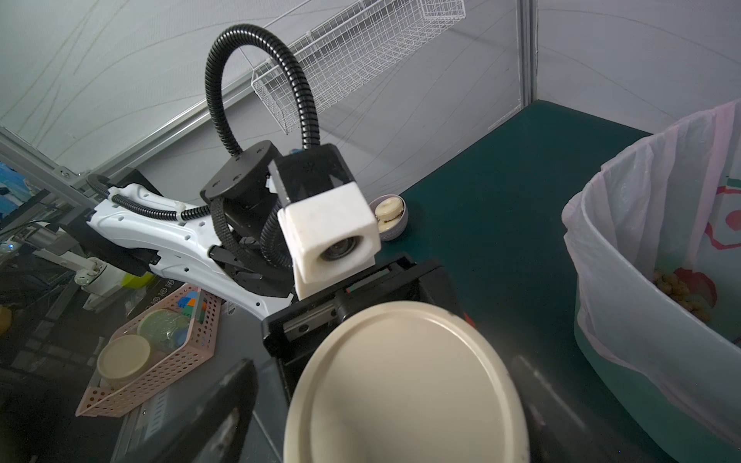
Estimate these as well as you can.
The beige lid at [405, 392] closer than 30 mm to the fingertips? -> yes
